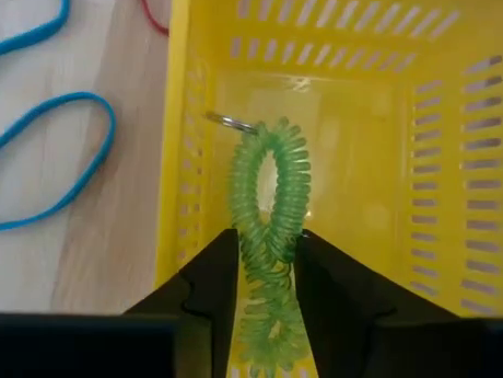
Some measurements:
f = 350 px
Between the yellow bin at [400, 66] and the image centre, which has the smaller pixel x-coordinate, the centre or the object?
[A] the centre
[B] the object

[A]

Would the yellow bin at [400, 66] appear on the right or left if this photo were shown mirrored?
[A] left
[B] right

[A]

